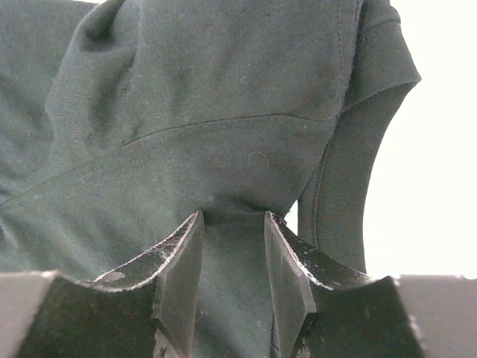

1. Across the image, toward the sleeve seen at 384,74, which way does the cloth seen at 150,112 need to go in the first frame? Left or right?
right
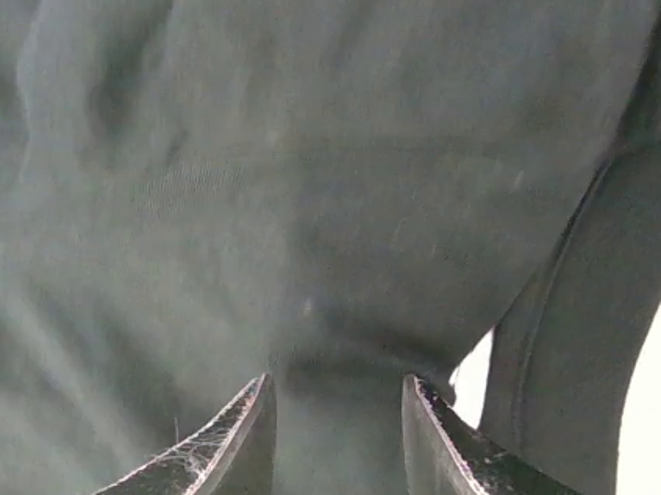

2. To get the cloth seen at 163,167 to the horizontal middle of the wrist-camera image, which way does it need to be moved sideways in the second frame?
right
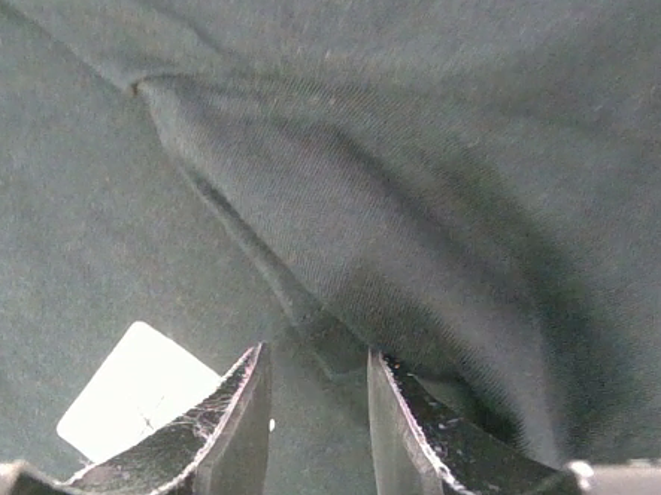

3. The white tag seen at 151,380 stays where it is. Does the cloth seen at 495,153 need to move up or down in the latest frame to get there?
down
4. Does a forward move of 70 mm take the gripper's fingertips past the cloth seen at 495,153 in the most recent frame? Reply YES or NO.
YES
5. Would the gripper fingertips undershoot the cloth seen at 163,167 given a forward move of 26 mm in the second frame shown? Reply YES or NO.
YES
